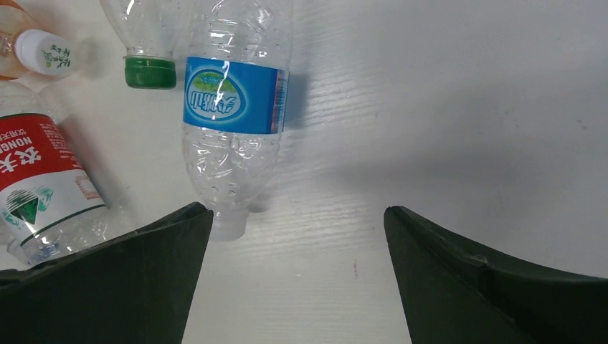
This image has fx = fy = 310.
The z-distance from the camera to the spot at <220, 122> is 174mm.
The z-distance from the camera to the spot at <337, 245> is 233mm.
The z-distance from the camera to the spot at <44, 96> is 278mm.
The z-distance from the camera to the spot at <432, 235> is 100mm.
The z-distance from the camera to the spot at <372, 198> is 220mm.
The z-distance from the camera to the spot at <550, 93> is 182mm.
From the viewpoint of this photo, the spot at <598, 202> is 186mm away.
